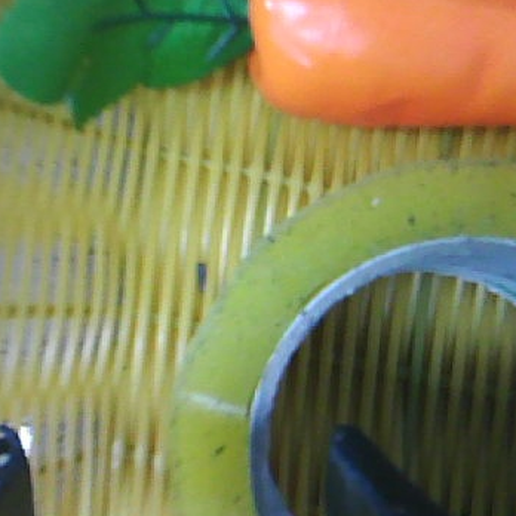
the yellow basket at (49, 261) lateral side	left
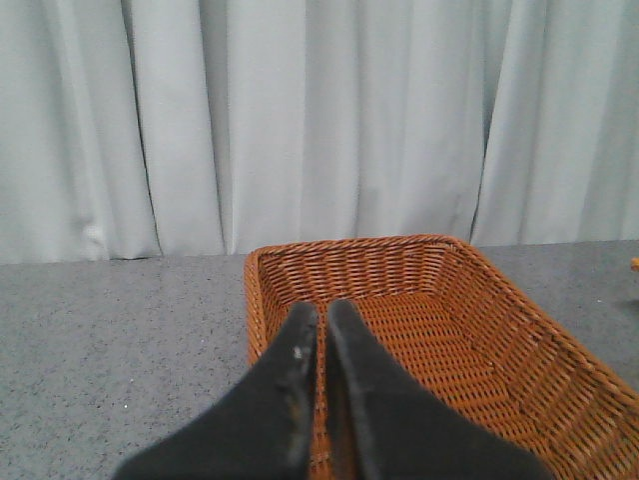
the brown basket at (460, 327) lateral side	right
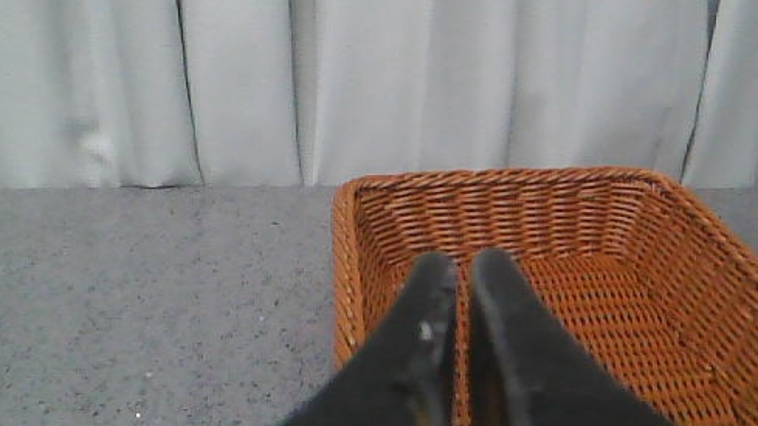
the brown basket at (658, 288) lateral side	right
